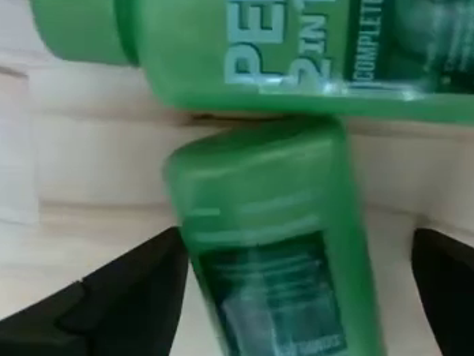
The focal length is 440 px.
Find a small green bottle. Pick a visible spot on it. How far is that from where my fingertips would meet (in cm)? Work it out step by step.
Where the fingertips would meet: at (303, 244), depth: about 10.9 cm
Small green bottle: at (283, 280), depth: about 8.8 cm
Forward = object depth - fingertip depth = 8.8 - 10.9 = -2.1 cm
Right of the fingertips: about -0.6 cm
Down from the fingertips: about 0.4 cm
Distance = sqrt(forward^2 + right^2 + down^2) = sqrt((-2.1)^2 + (-0.6)^2 + 0.4^2) = 2.2 cm
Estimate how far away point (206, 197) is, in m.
0.09
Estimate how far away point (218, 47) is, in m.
0.07
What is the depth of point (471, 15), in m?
0.06
